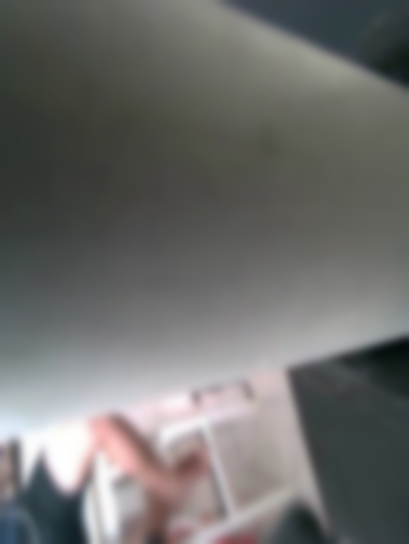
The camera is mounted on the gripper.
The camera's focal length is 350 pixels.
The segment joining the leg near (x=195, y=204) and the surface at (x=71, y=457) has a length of 988 mm.
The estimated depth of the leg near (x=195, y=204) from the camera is 45 mm.
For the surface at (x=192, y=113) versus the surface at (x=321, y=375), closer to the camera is the surface at (x=192, y=113).
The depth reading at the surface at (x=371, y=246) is 62 mm.
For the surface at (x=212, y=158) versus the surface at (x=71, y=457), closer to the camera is the surface at (x=212, y=158).
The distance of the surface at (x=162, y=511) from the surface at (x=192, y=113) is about 1073 mm.
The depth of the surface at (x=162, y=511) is 893 mm.
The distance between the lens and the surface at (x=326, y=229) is 56 mm.
